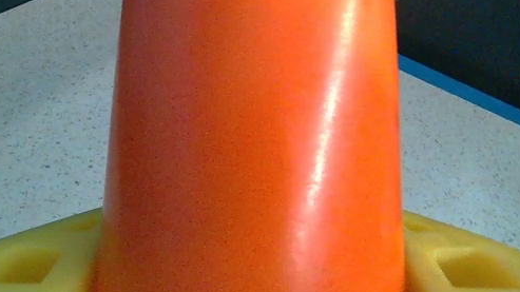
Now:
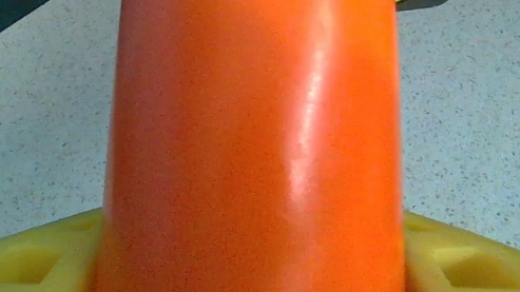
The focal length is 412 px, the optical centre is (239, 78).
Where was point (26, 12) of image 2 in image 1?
out of view
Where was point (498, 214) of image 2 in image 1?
hidden
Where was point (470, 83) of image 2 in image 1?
hidden
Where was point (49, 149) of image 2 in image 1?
out of view
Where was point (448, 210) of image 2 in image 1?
hidden
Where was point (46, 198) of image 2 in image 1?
out of view
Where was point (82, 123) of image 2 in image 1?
out of view
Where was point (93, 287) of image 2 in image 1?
on the gripper
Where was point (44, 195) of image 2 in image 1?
out of view
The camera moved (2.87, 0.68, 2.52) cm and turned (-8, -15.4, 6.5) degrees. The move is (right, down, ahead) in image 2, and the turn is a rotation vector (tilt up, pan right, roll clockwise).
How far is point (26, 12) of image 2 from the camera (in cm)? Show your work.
Same point in image 1: out of view, so can't triangulate
Depth ≈ 48.1 cm
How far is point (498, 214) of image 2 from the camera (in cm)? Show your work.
Same point in image 1: hidden, so can't triangulate
Depth ≈ 29.8 cm
